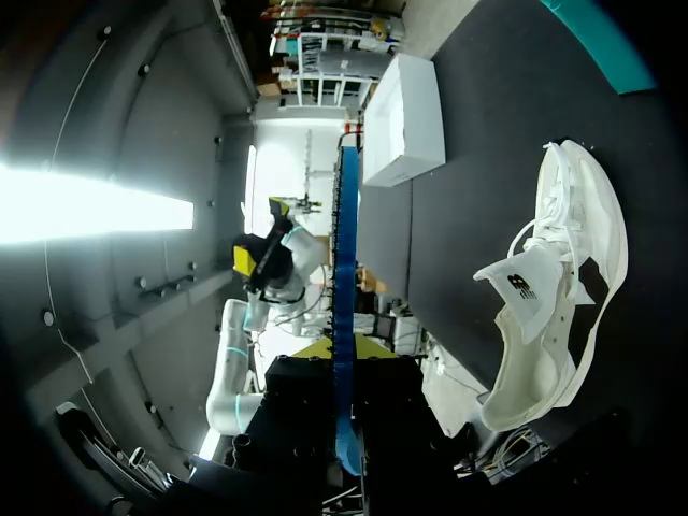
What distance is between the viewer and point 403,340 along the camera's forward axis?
1.900 meters

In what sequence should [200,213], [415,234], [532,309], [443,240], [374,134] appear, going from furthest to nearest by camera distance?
1. [200,213]
2. [374,134]
3. [415,234]
4. [443,240]
5. [532,309]

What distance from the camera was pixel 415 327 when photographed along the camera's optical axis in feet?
6.263

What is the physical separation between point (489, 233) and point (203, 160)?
4663 mm

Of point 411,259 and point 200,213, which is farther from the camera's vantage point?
point 200,213

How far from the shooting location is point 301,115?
4.400 metres

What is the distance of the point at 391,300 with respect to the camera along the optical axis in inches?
96.51

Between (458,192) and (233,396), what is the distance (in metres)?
0.702

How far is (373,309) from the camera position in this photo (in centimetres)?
265.5

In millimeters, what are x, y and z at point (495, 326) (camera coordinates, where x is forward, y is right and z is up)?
(286, 232, -113)

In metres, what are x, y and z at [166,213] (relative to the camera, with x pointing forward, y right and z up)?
(1.607, -1.667, 0.373)

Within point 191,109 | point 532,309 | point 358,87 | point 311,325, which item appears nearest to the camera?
point 532,309

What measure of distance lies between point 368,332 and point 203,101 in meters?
4.630

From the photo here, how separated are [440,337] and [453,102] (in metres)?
0.508

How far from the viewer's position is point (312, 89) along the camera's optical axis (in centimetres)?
396.6

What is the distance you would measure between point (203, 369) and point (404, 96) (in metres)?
4.839

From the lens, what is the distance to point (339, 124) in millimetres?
4688

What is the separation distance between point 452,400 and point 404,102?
193.0 centimetres

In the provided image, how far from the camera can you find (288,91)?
4.210m

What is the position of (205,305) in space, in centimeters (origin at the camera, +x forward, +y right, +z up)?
(382.6, -277.3, -103.6)

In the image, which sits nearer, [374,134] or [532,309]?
[532,309]

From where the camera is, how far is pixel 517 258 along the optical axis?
0.125 m
